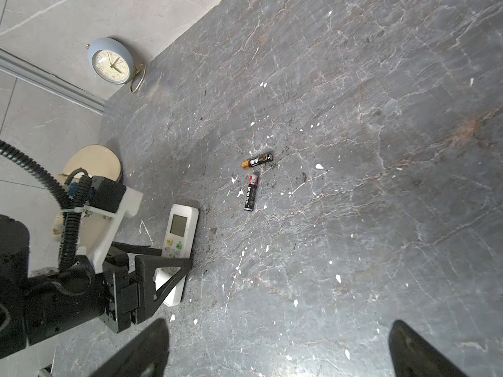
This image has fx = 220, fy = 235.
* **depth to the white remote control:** 326 mm
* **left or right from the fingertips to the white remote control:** left
